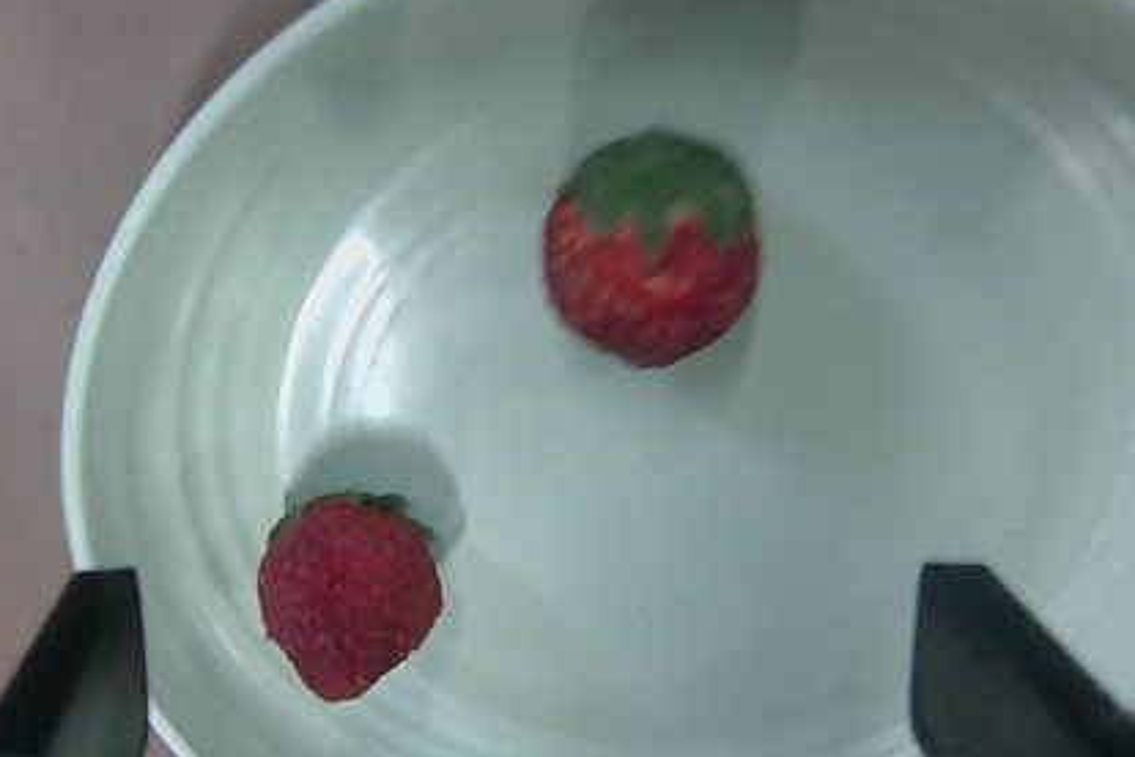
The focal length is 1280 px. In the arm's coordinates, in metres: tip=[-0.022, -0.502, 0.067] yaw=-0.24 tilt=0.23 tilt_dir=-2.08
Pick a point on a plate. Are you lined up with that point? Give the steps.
Plate: pixel (1004, 357)
Where the gripper would land: (530, 366)
Offset right in the picture ≈ 0.074 m
Offset up in the picture ≈ 0.004 m
Picture right, in the arm's axes = (cos(yaw), sin(yaw)) = (cos(-0.24), sin(-0.24)) = (0.971, -0.238)
Picture up, in the arm's axes = (-sin(yaw), cos(yaw)) = (0.238, 0.971)
Move = offset right · picture right + offset up · picture up = 0.074 · (0.971, -0.238) + 0.004 · (0.238, 0.971) = (0.073, -0.014) m
Target = tip + move = (-0.022, -0.502) + (0.073, -0.014) = (0.051, -0.516) m
Length of the move = √(0.073² + (-0.014)²) = 0.074 m
Lined up (within 0.02 m)? 0.074 ≥ 0.02, so no
